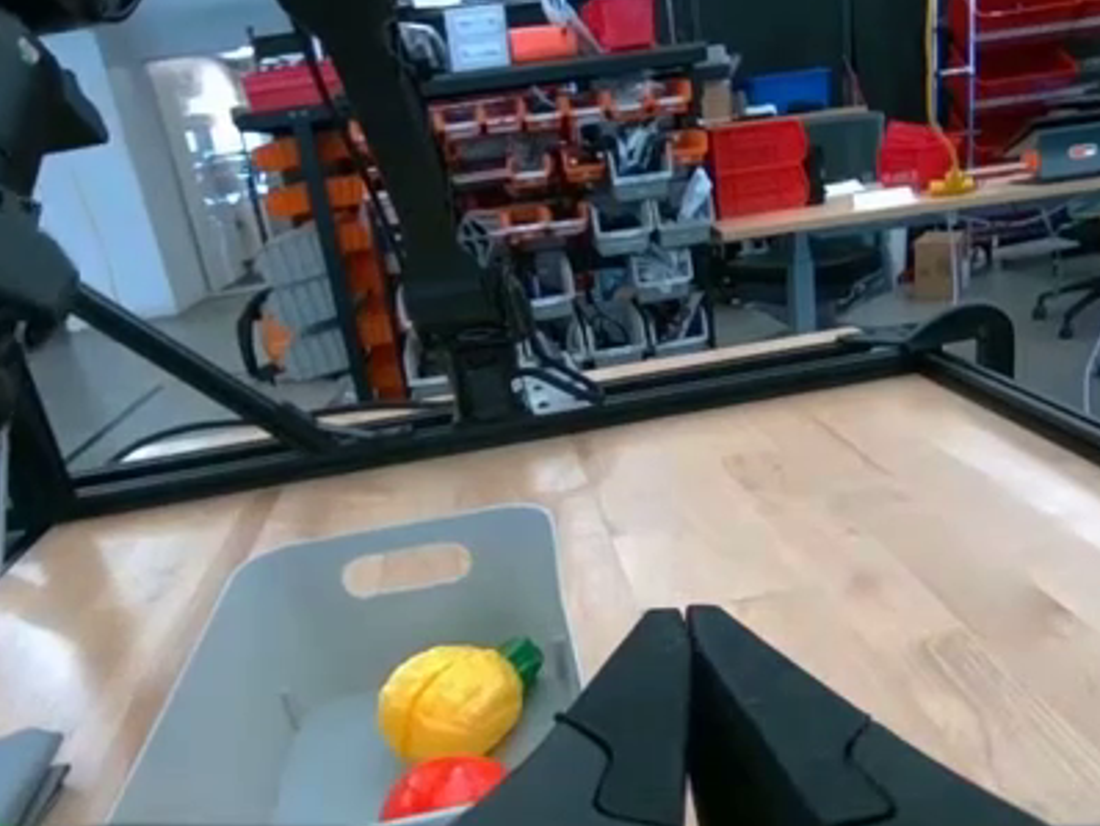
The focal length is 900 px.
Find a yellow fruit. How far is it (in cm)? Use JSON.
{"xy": [451, 694], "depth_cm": 34.8}
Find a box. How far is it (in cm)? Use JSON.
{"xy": [266, 758], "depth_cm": 35.6}
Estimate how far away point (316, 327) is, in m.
2.561
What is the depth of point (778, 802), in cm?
6.8
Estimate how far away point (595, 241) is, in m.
2.058
